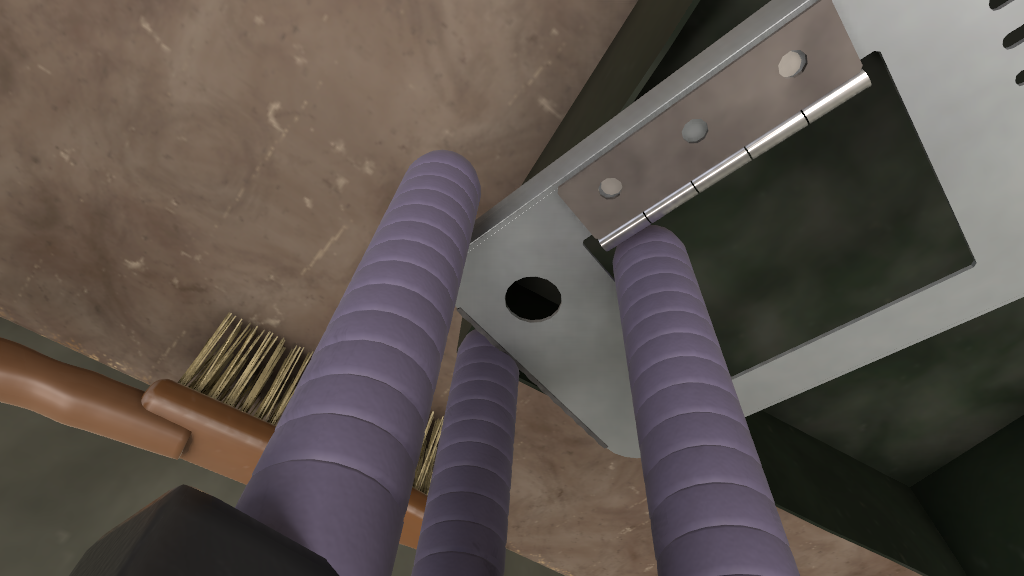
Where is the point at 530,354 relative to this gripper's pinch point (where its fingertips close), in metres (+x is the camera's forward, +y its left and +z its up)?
(0.001, -0.001, -0.025)

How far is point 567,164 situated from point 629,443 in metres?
0.08

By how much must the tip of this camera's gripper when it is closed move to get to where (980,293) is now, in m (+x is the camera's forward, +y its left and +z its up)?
(-0.018, -0.099, -0.009)

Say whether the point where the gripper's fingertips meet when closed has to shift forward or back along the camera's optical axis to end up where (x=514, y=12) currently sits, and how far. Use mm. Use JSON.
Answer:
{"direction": "forward", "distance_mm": 71}

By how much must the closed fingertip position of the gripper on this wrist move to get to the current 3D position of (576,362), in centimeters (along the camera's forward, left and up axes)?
(0.2, -1.2, -2.7)

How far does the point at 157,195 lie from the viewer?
0.26 m

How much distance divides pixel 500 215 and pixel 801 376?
8.6 cm

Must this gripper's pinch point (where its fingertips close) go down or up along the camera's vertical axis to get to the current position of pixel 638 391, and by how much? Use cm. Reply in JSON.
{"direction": "down", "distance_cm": 2.5}

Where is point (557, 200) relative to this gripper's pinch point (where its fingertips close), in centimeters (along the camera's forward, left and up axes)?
(-2.4, -0.6, 1.0)

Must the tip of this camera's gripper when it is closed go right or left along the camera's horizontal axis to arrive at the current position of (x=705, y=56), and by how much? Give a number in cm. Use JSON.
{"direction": "right", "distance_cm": 3.2}

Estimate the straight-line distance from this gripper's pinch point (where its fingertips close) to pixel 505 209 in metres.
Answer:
0.02

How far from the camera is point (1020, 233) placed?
114 millimetres

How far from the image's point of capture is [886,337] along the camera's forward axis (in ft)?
0.43

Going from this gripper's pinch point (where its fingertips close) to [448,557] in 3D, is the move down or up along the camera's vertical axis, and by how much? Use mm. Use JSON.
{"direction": "down", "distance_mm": 55}

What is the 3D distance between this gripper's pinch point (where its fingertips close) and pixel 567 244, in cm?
2.0

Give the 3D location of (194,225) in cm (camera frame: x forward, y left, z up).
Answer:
(26.8, 15.2, 3.0)

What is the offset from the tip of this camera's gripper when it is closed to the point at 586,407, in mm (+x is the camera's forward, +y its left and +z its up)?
(11, -16, -40)

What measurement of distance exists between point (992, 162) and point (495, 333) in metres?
0.11

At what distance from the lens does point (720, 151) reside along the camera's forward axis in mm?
107

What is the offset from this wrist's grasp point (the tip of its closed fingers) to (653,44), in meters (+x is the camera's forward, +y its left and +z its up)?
(0.020, -0.037, 0.062)
